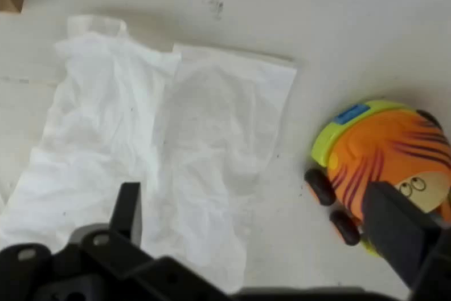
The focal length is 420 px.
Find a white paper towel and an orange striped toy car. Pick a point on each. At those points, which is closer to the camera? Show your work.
White paper towel: pixel (152, 150), depth ≈ 30.9 cm
Orange striped toy car: pixel (385, 145), depth ≈ 26.6 cm
Depths: 26.6 < 30.9
Closer to the camera: orange striped toy car
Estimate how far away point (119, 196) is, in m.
0.14
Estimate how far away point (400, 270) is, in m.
0.14
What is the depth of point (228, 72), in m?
0.29
